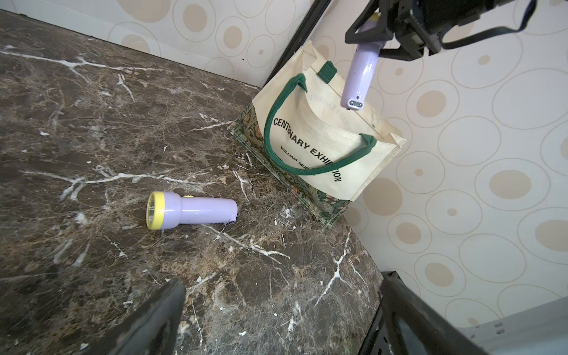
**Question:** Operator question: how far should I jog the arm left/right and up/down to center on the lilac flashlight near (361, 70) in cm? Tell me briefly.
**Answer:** I'd say 11.5 centimeters right and 8.7 centimeters up.

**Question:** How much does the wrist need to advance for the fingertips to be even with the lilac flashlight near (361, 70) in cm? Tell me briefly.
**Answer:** 25.7 centimeters ahead.

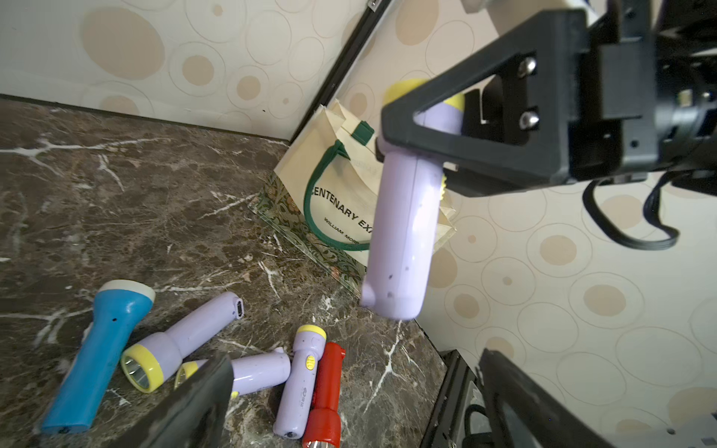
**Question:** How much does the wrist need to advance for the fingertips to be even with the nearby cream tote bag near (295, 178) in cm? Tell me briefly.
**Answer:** 36.8 centimeters ahead.

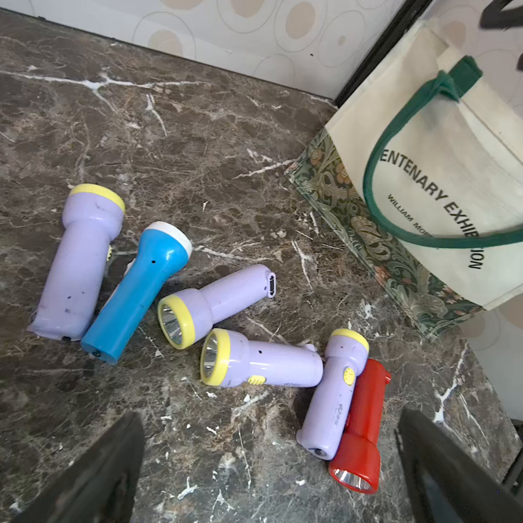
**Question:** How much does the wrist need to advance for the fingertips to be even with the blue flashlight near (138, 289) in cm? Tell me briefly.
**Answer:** 14.4 centimeters ahead.

